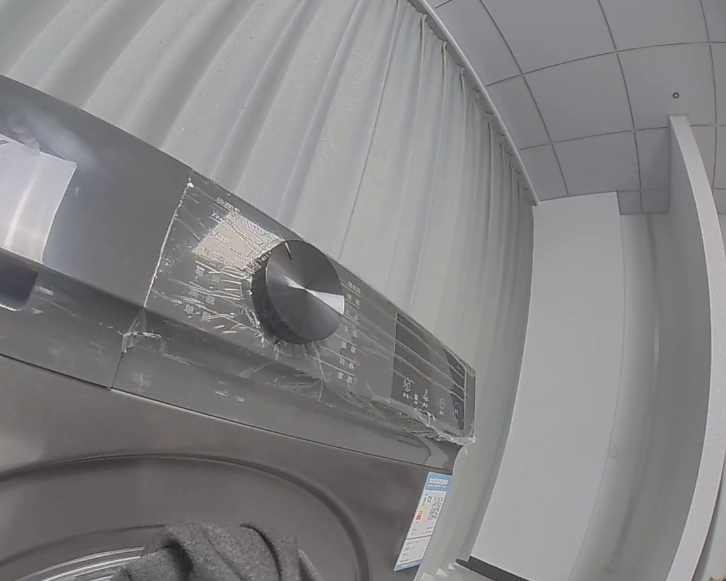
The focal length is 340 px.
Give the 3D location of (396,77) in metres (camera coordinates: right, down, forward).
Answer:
(0.188, -0.936, 1.458)

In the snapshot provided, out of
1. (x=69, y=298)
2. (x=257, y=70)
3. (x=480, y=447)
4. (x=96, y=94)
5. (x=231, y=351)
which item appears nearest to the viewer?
(x=69, y=298)

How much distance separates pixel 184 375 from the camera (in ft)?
0.474

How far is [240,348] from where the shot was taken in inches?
6.42

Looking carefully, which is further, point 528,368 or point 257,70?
point 528,368

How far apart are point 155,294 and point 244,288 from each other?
0.050 meters

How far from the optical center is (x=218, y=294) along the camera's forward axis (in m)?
0.160

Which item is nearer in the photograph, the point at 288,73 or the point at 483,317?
the point at 288,73

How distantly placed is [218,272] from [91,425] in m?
0.097

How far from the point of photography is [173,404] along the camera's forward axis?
0.455ft

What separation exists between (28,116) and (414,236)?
1.307 metres

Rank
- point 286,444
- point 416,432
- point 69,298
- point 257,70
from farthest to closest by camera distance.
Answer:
point 257,70 → point 416,432 → point 286,444 → point 69,298

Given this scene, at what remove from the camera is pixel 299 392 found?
19.6cm

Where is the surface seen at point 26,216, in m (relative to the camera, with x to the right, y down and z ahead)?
(-0.128, -0.039, 0.094)

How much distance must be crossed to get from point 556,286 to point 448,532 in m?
1.978

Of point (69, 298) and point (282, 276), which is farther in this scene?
point (282, 276)

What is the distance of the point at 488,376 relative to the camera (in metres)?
1.942

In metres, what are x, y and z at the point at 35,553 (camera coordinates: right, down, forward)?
(-0.152, 0.124, 0.079)

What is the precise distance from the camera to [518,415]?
7.705 feet

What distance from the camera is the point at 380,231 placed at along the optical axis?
1.196 m

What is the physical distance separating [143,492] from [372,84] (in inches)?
59.02

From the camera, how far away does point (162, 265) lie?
139 millimetres
